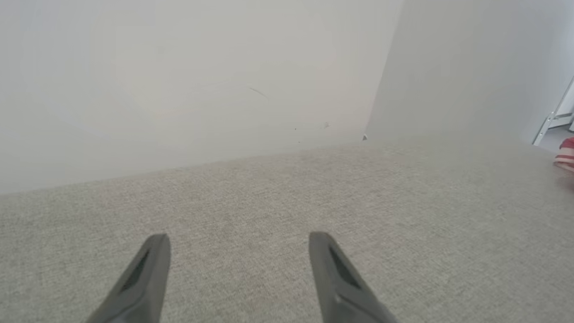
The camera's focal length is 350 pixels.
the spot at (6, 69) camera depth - 30.7 cm.
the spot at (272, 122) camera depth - 54.1 cm.
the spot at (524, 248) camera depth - 23.2 cm.
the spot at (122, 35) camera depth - 36.3 cm.
